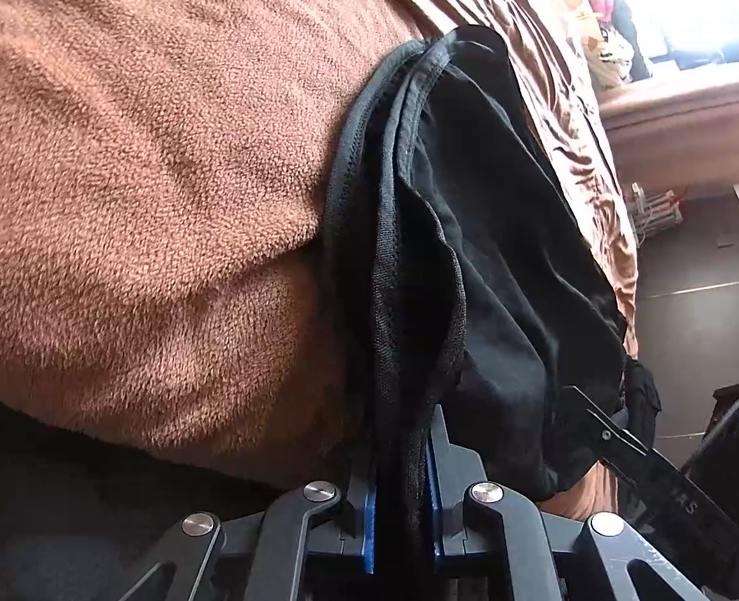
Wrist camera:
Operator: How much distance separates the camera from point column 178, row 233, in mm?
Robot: 84
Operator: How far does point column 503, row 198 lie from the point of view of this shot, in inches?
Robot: 8.2
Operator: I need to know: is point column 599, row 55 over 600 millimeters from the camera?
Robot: yes
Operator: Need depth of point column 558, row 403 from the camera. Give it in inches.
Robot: 7.4
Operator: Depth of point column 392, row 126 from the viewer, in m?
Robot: 0.137
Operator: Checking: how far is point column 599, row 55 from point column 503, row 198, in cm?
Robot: 169.8
